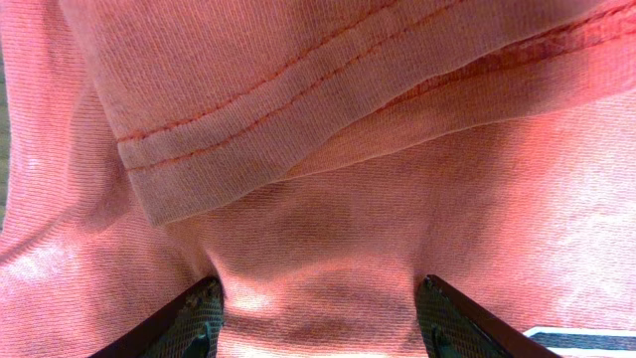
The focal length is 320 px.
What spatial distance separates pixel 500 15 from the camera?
68 mm

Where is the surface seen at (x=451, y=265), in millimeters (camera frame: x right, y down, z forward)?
(39, 26, 96)

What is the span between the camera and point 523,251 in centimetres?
9.6

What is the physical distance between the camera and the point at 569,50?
2.90 inches

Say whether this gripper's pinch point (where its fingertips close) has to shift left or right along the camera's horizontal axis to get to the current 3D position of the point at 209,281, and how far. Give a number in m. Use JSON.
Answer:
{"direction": "left", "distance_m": 0.030}

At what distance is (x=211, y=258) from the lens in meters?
0.093

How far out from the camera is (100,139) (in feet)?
0.270

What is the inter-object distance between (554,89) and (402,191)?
1.72 inches

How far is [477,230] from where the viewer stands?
3.67 inches

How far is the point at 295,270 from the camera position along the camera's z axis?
95 mm

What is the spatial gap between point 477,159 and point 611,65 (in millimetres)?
35

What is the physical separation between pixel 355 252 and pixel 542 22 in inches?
2.81

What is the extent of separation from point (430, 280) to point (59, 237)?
105mm

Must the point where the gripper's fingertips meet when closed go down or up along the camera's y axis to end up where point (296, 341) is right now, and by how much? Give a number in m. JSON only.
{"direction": "down", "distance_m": 0.018}

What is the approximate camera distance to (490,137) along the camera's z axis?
85 mm

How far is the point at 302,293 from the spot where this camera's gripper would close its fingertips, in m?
0.006

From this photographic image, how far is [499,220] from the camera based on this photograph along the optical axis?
0.093 metres

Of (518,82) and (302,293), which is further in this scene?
(302,293)

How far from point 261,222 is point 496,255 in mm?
70

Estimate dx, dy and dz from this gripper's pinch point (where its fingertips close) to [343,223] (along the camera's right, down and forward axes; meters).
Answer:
(0.007, -0.021, -0.004)

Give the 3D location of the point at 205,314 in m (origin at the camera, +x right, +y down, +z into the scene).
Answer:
(-0.030, 0.035, 0.083)

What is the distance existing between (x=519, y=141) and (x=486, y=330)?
5.1 centimetres

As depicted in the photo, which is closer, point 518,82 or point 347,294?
point 518,82

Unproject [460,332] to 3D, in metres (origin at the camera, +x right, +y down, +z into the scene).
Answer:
(0.031, 0.033, 0.070)
